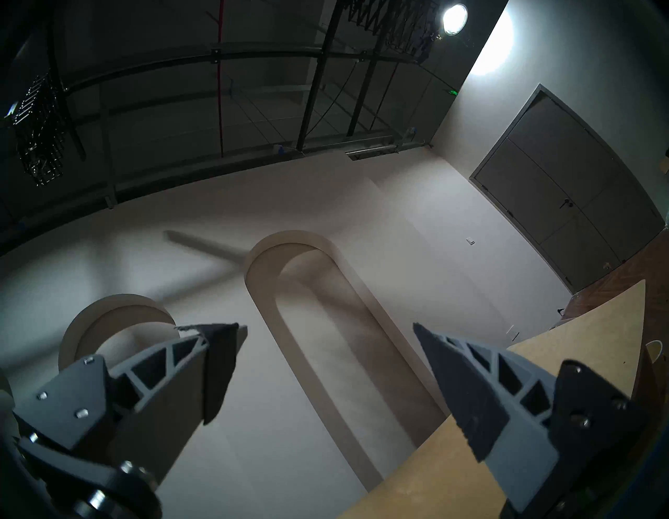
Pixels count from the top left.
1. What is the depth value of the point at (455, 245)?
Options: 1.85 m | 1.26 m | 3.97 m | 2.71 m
2.71 m
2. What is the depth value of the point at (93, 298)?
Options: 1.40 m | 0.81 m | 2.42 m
1.40 m
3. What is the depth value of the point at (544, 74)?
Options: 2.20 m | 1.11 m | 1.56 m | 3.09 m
2.20 m
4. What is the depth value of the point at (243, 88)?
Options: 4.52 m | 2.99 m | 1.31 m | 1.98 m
2.99 m
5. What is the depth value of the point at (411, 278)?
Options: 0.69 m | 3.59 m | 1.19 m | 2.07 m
2.07 m
